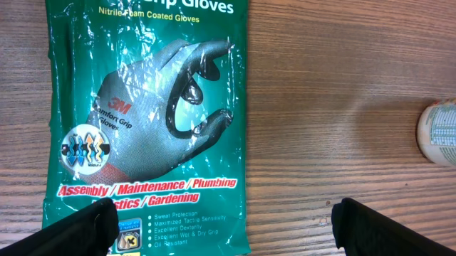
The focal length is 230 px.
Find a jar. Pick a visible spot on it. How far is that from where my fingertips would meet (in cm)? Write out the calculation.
Where the fingertips would meet: at (226, 210), depth ~ 9.5 cm
Jar: at (438, 133), depth ~ 21.0 cm
Ahead = object depth - fingertip depth = 21.0 - 9.5 = 11.5 cm
Right of the fingertips ~ 19.4 cm
Down from the fingertips ~ -2.9 cm
Distance = sqrt(ahead**2 + right**2 + down**2) = sqrt(11.5**2 + 19.4**2 + (-2.9)**2) = 22.7 cm
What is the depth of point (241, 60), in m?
0.173
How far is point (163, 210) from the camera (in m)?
0.156
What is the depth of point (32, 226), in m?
0.152
